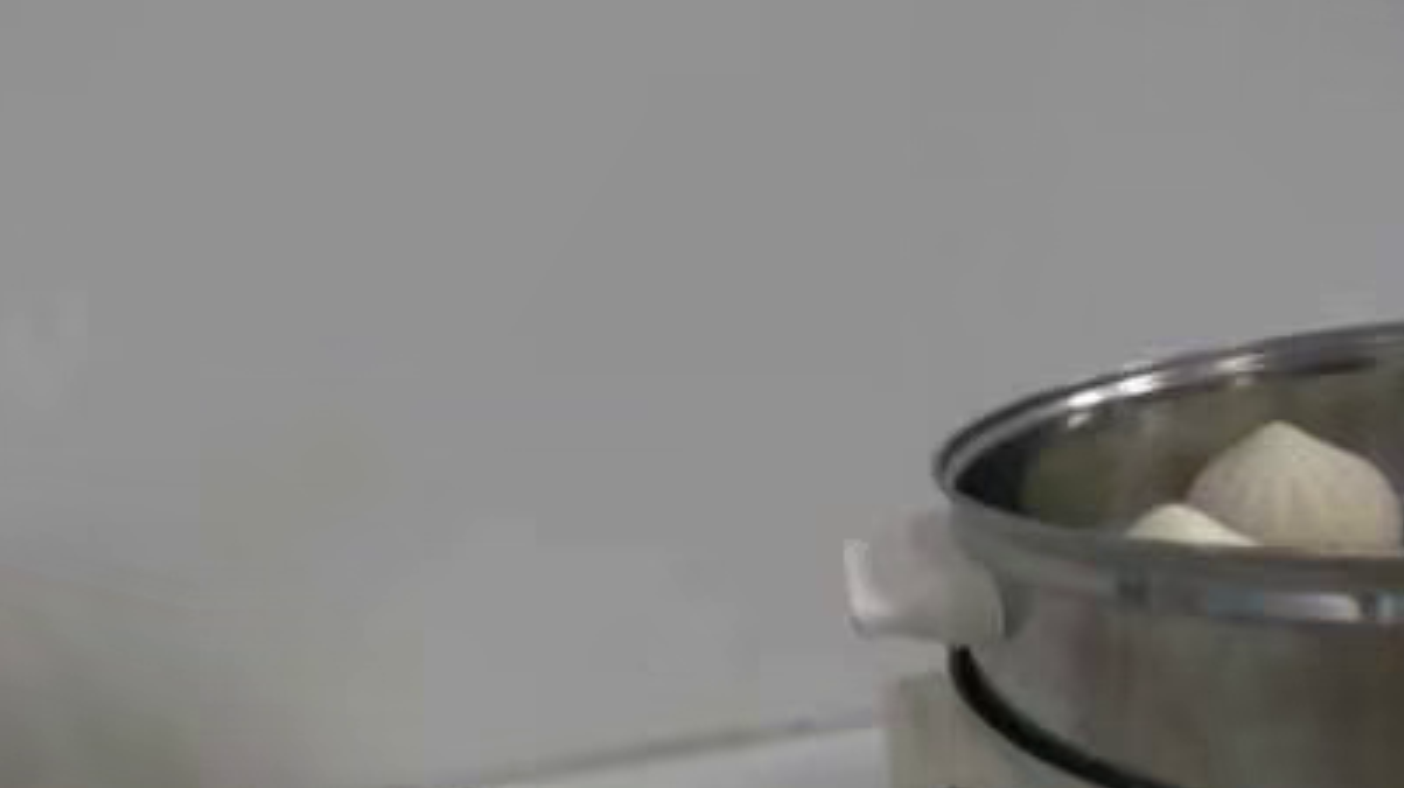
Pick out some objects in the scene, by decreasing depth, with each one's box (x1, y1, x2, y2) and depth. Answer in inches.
- white steamed bun: [1187, 420, 1404, 553], 16.4 in
- white steamed bun: [1127, 504, 1253, 546], 14.5 in

